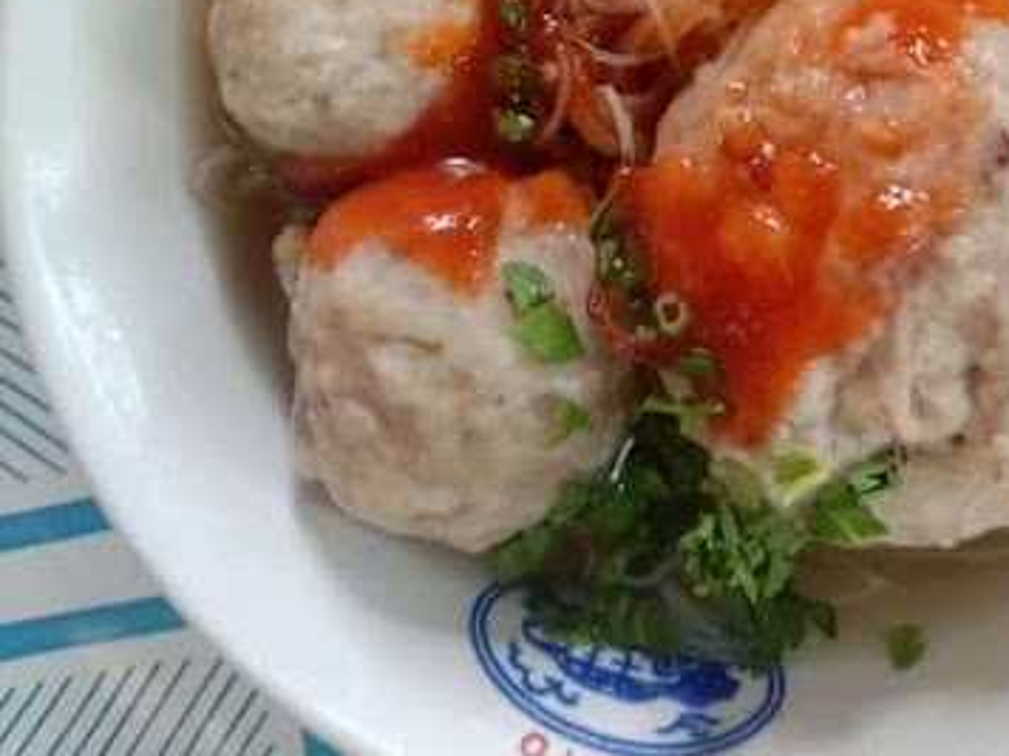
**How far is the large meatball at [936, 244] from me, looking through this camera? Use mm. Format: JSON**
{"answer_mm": 345}

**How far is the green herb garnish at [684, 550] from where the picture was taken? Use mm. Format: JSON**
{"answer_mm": 362}

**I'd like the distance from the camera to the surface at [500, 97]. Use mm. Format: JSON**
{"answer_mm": 377}

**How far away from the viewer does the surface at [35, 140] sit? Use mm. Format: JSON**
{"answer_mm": 371}

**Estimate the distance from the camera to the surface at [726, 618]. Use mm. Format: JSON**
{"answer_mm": 378}

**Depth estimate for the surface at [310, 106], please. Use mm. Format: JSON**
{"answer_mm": 368}

